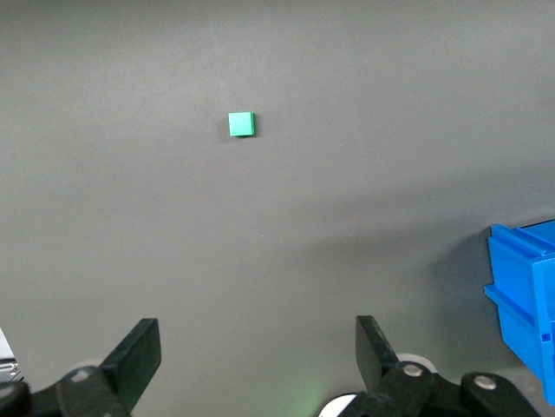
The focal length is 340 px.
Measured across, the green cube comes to 1.6 in.
